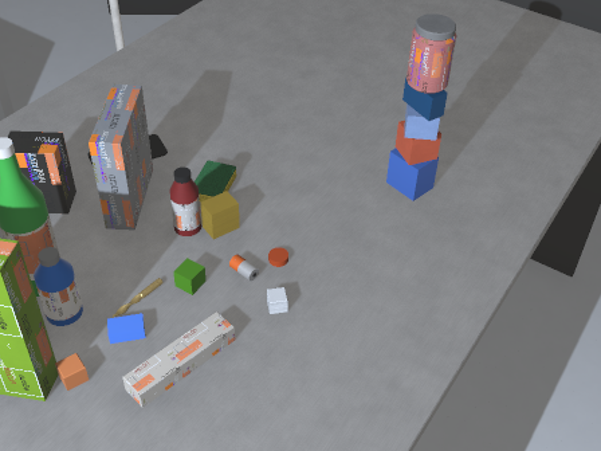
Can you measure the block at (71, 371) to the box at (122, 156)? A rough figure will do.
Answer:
Approximately 0.4 m.
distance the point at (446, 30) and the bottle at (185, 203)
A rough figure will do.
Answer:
I'd say 0.5 m.
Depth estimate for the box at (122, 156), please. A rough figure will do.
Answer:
1.3 m, roughly.
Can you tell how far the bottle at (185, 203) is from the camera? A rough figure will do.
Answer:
Somewhere near 1.4 m.
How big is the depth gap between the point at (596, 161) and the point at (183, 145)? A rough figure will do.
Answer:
by 0.6 m
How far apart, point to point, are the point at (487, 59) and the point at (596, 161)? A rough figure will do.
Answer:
It's about 0.6 m.
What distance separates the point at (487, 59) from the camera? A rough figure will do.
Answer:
Roughly 1.9 m from the viewpoint.
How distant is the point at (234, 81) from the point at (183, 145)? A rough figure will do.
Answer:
approx 0.3 m
